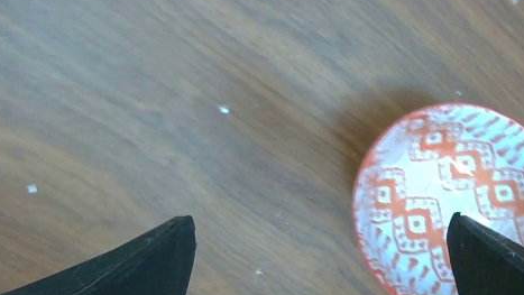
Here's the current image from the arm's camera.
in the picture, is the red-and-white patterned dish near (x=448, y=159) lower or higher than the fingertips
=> Higher
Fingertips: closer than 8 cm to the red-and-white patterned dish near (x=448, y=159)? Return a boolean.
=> False
